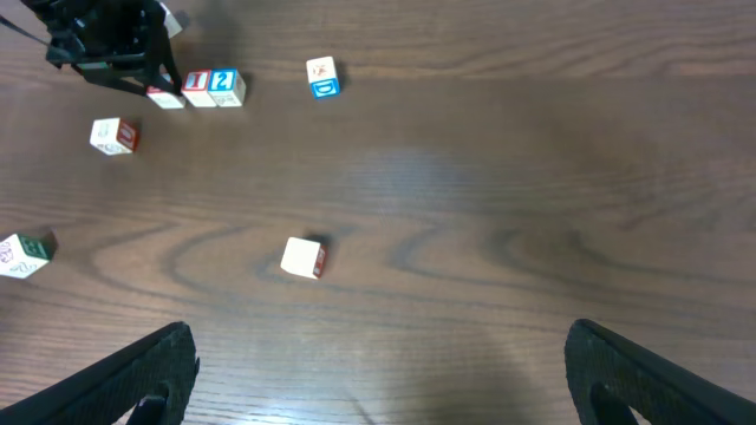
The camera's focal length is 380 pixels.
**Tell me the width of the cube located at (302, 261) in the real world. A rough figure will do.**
About 4 centimeters.

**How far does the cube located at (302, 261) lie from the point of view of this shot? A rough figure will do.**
The depth is 35 centimeters.

